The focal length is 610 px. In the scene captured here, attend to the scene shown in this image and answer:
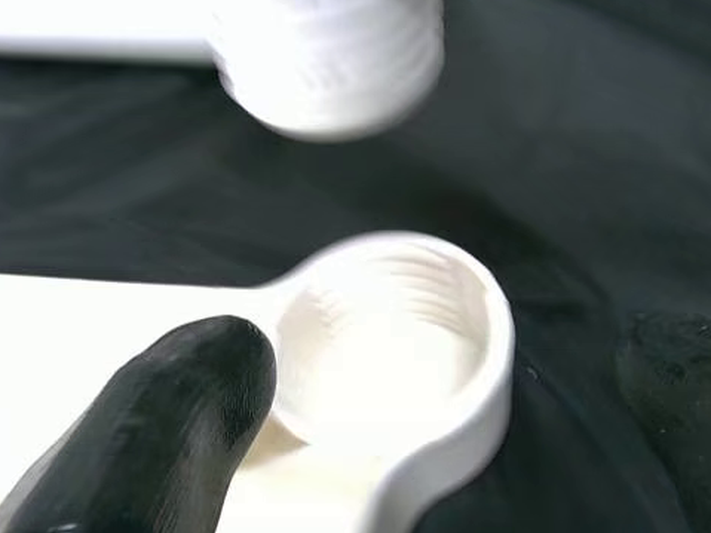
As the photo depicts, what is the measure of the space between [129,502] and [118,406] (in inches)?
0.51

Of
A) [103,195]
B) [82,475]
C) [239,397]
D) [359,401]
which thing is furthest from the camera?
[103,195]

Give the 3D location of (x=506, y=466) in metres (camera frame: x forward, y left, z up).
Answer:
(0.140, -0.036, -0.048)

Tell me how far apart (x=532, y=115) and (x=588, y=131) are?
0.83 inches

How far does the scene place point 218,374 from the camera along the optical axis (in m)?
0.083

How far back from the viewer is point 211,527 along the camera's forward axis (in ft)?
0.257

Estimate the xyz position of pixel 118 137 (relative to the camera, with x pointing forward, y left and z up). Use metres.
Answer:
(0.262, 0.099, 0.054)

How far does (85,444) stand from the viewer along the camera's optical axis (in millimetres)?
64

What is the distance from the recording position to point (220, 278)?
0.199 meters

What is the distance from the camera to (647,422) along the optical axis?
0.295 feet

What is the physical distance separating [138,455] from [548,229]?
0.147 m

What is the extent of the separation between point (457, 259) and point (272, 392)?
0.263 ft

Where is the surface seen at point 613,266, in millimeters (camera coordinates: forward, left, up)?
(169, -74, 0)

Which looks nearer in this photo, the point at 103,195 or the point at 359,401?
the point at 359,401

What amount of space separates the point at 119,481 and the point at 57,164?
23.3 centimetres

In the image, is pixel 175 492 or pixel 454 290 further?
pixel 454 290

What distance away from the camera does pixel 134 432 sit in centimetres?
6.6

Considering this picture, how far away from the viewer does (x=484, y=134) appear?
0.213m

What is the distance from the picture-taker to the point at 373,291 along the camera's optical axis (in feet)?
0.584

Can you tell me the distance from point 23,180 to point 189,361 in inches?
8.57

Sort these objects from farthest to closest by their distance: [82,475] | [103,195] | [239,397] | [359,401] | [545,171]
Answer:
1. [103,195]
2. [545,171]
3. [359,401]
4. [239,397]
5. [82,475]

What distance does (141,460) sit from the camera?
0.207 feet
